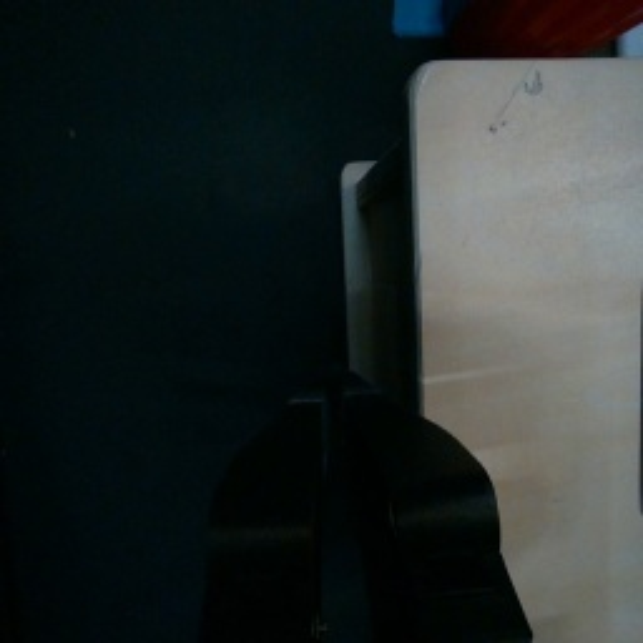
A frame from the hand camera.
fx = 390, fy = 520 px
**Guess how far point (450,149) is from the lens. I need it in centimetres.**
11.9

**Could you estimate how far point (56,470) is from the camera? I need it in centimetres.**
20.6

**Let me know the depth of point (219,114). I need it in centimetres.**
20.8

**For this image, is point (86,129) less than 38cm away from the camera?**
Yes

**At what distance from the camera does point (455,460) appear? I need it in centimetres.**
7.9

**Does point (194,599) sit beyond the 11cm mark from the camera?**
Yes

